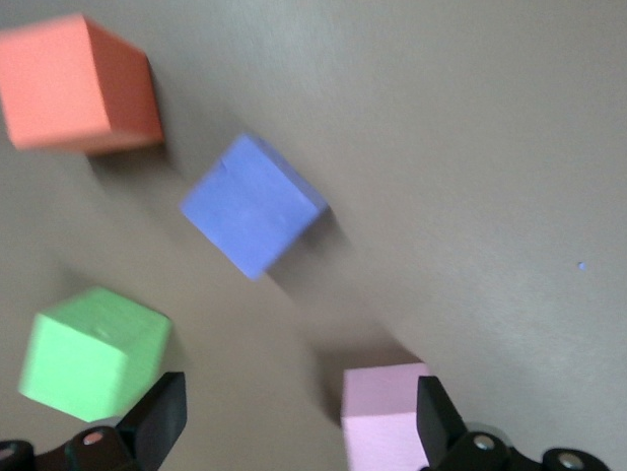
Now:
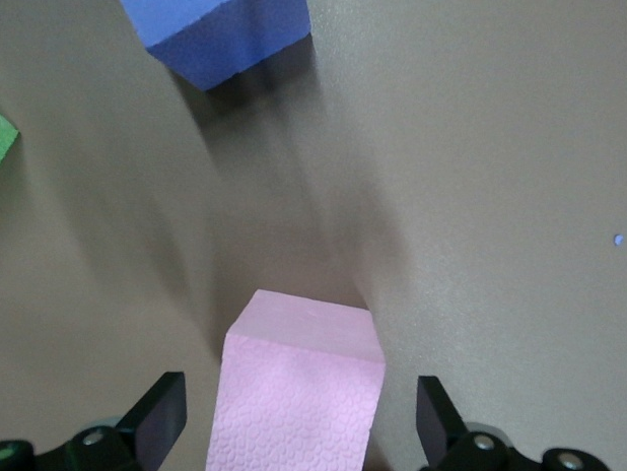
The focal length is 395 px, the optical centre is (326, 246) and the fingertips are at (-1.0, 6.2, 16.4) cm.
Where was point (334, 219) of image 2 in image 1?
[378, 306]
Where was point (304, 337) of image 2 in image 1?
[388, 403]
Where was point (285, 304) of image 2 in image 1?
[367, 378]
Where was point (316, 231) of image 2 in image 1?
[369, 318]
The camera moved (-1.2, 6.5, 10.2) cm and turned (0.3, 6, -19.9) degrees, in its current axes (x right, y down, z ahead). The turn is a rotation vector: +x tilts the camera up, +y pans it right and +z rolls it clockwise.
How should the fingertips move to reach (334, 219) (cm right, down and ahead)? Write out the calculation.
In image 1: (378, 306)
Lens distortion: small
Without the rotation = (378, 306) rotated by (-0.3, -6, 19.9) degrees = (313, 315)
Disparity in y = 315 - 219 = 96 px
Pixels from centre = 315 - 246 = 69 px
Depth = (focal length × move down - pixels from centre × move ahead) / disparity = (395 × 6.5 - 69 × 10.2) / 96 = (2567.5 - 703.8) / 96 = 1863.7 / 96 = 19.4 cm
Right of the camera = (x - centre x) × depth / focal length = (334 - 326) × 19.4 / 395 = 0.4 cm
Down from the camera = (y - centre y) × depth / focal length = (219 - 246) × 19.4 / 395 = -1.3 cm
Offset = (right, down, depth) - fingertips = (0.4, -1.3, 19.4) - (-1.0, 6.2, 16.4) = (1.4, -7.5, 3.0) cm
Between the fingers? no
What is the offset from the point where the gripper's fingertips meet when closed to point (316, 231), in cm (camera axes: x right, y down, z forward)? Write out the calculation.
In image 1: (369, 318)
Lens distortion: small
Without the rotation = (369, 318) rotated by (-0.3, -6, 19.9) degrees = (301, 323)
Disparity in y = 323 - 231 = 92 px
Pixels from centre = 323 - 246 = 77 px
Depth = (focal length × move down - pixels from centre × move ahead) / disparity = (395 × 6.5 - 77 × 10.2) / 92 = (2567.5 - 785.4) / 92 = 1782.1 / 92 = 19.4 cm
Right of the camera = (x - centre x) × depth / focal length = (316 - 326) × 19.4 / 395 = -0.5 cm
Down from the camera = (y - centre y) × depth / focal length = (231 - 246) × 19.4 / 395 = -0.7 cm
Offset = (right, down, depth) - fingertips = (-0.5, -0.7, 19.4) - (-1.0, 6.2, 16.4) = (0.5, -6.9, 3.0) cm
Between the fingers? no
